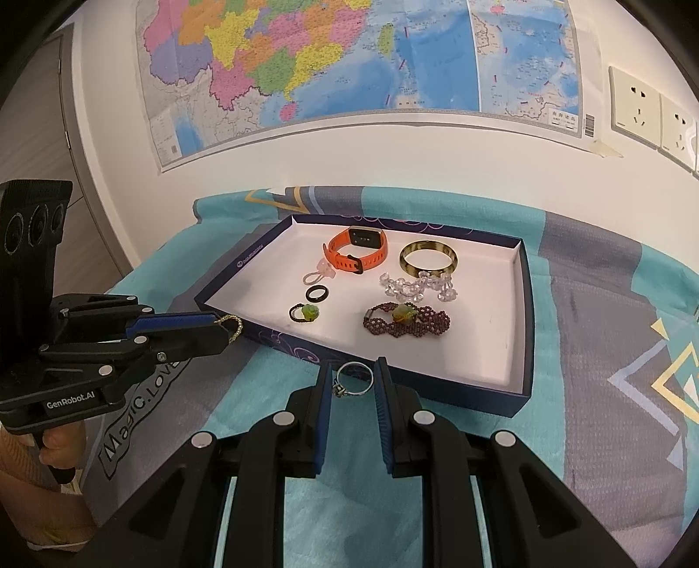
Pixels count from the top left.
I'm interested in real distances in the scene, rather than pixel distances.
**Question:** How much distance lies between the point at x=129, y=258 and the point at x=414, y=136, point to point? Reply in plain English.
**Answer:** The straight-line distance between the point at x=129, y=258 and the point at x=414, y=136 is 1477mm.

**Question:** How far is the point at x=577, y=236 away from the point at x=456, y=343? Reply in plain English.
**Answer:** As the crow flies, the point at x=577, y=236 to the point at x=456, y=343 is 241mm.

**Question:** The point at x=437, y=344 and the point at x=430, y=365: distance? Reply in plain English.
**Answer:** Measured point to point, the point at x=437, y=344 and the point at x=430, y=365 are 20mm apart.

**Question:** What distance is the point at x=327, y=290 from the camera at? Reply in plain English.
**Answer:** Seen from the camera, the point at x=327, y=290 lies at a depth of 261mm.

**Question:** Depth ordering question: the point at x=414, y=136 in front of the point at x=456, y=343 relative to the camera?
**Answer:** no

**Question:** camera to the point at x=430, y=365 distance pls
Reply in plain English.
**Answer:** The point at x=430, y=365 appears at a camera distance of 188mm.

**Question:** From where this photo was taken, how far away is the point at x=577, y=236? Reply in plain English.
**Answer:** Looking through the camera, the point at x=577, y=236 is about 244mm away.

**Question:** What's the distance to the point at x=129, y=258 from the camera position? Reply in plain English.
**Answer:** The distance between the lens and the point at x=129, y=258 is 1051mm.

